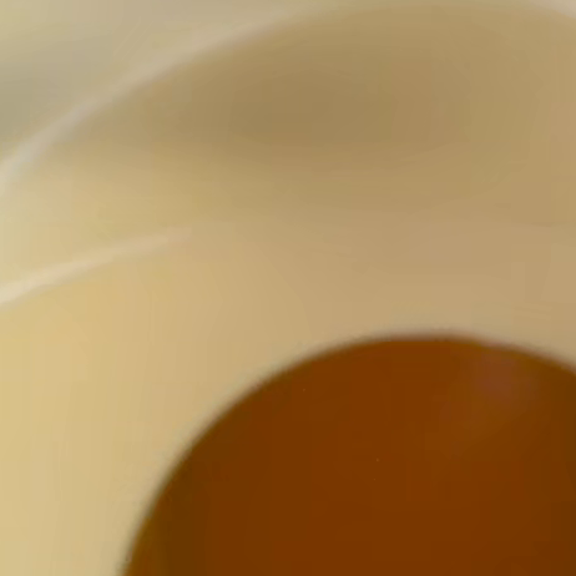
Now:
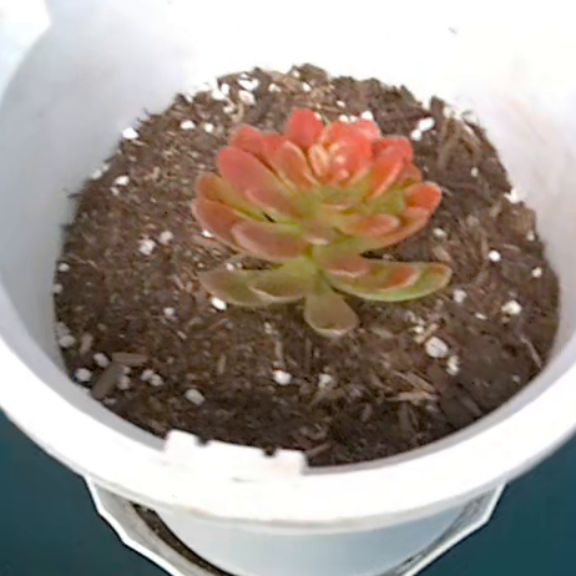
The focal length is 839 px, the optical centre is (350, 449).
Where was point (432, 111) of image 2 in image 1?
out of view
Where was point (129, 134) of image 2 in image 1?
out of view
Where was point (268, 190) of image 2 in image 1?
out of view
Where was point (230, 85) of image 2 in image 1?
out of view
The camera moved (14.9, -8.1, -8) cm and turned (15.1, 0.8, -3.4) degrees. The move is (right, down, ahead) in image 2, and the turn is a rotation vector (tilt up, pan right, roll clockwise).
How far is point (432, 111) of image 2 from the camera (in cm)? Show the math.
In image 1: out of view, so can't triangulate
Estimated depth ≈ 24.9 cm
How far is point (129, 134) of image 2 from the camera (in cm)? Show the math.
In image 1: out of view, so can't triangulate
Estimated depth ≈ 25.0 cm
